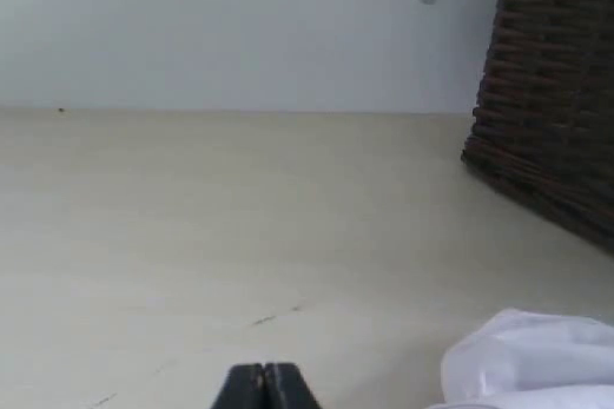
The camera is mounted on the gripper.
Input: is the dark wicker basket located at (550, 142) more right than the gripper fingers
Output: yes
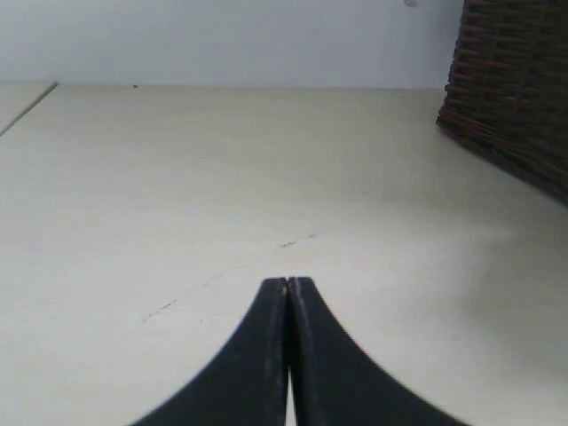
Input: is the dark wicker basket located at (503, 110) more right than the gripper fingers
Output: yes
